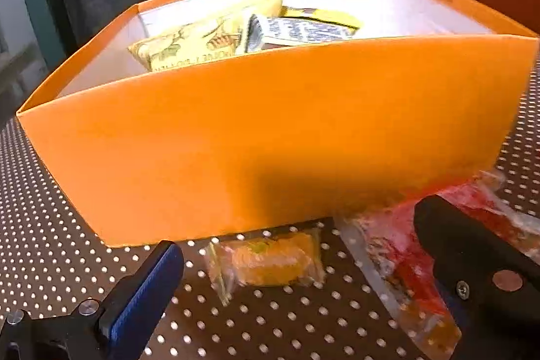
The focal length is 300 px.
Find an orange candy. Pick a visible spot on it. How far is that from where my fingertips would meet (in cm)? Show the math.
Where the fingertips would meet: pixel (307, 234), depth ≈ 13.1 cm
Orange candy: pixel (268, 258), depth ≈ 14.9 cm
Ahead = object depth - fingertip depth = 14.9 - 13.1 = 1.8 cm
Right of the fingertips ≈ -2.0 cm
Down from the fingertips ≈ 1.8 cm
Total distance = √(ahead² + right² + down²) = √(1.8² + (-2.0)² + 1.8²) = 3.2 cm
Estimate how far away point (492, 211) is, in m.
0.146
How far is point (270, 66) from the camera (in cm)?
11.1
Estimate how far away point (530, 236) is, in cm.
15.1
